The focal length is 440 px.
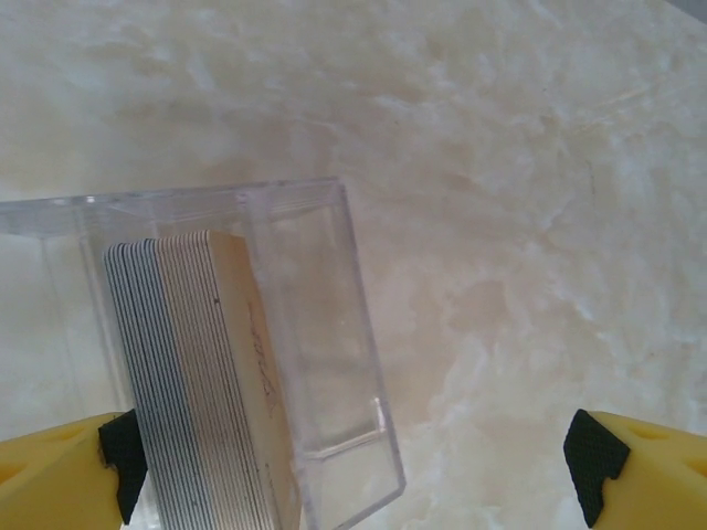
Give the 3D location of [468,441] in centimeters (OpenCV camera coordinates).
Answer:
(5.4, 8.1, 20.4)

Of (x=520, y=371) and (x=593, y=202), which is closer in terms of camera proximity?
(x=520, y=371)

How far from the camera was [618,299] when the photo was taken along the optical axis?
0.829ft

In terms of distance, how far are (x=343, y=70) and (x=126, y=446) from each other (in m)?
0.164

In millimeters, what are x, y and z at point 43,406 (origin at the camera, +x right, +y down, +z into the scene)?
(-100, 44, 138)

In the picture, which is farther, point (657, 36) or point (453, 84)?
point (657, 36)

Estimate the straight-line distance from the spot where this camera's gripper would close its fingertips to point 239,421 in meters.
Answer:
0.026

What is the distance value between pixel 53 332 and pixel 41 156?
58 mm

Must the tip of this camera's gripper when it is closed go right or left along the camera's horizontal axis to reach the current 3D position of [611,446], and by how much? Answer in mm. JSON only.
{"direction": "right", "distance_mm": 46}

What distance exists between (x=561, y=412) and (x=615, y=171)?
14.5cm

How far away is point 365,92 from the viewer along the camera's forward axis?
0.192 metres

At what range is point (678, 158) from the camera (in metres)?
0.285

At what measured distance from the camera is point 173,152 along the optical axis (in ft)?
0.519

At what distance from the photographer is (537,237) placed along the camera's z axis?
0.751ft

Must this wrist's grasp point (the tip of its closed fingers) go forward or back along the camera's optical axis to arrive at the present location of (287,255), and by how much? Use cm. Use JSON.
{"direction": "forward", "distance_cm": 8.0}

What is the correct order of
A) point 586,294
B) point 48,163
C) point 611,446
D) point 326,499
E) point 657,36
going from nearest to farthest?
point 611,446, point 48,163, point 326,499, point 586,294, point 657,36

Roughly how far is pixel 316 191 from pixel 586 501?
137mm

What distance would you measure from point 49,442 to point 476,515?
0.190 meters

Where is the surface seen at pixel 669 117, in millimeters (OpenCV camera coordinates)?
(209, -101, 284)

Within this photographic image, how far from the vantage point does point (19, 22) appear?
0.463 feet

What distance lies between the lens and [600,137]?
0.254m

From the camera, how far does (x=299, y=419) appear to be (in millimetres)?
172

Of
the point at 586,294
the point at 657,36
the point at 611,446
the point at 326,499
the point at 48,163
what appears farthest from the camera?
the point at 657,36

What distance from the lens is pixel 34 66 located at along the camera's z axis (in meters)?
0.142

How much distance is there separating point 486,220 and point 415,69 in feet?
0.262

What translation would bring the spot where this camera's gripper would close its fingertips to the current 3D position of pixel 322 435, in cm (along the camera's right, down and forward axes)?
(-1.3, 3.2, 8.2)

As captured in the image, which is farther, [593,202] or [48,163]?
[593,202]
